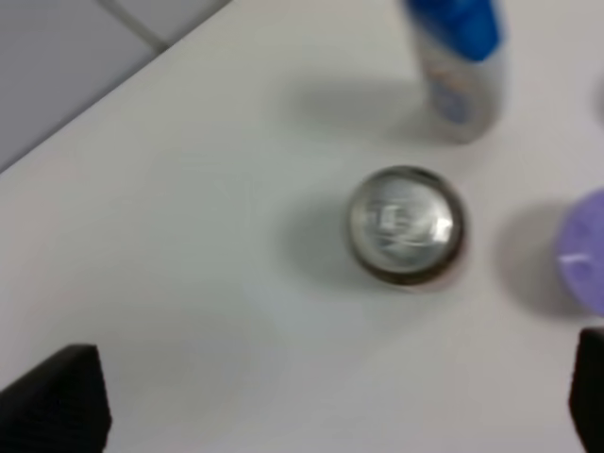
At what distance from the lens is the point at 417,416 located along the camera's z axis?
0.364 meters

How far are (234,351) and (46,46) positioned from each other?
0.871 feet

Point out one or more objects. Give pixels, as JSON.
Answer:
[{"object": "container", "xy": [585, 249]}]

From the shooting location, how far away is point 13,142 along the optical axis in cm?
49.3

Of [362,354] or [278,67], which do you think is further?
[278,67]

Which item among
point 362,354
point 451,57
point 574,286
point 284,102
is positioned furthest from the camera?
point 284,102

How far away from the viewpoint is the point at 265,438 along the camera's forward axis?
39.0 cm

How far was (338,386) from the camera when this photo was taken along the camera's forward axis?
0.382 metres

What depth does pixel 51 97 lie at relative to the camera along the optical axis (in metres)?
0.474

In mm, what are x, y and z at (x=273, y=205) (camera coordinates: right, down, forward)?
(-21, -13, 422)

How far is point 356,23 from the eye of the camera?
1.420 feet

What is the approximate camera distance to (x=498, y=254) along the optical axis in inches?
14.55

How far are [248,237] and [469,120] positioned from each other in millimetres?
176

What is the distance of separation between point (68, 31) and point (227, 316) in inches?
9.56

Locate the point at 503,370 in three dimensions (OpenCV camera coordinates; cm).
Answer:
(12.4, 9.1, 35.5)

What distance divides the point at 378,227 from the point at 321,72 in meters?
0.193

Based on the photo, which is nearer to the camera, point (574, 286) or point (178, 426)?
point (574, 286)

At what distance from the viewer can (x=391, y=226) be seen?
27.9 centimetres
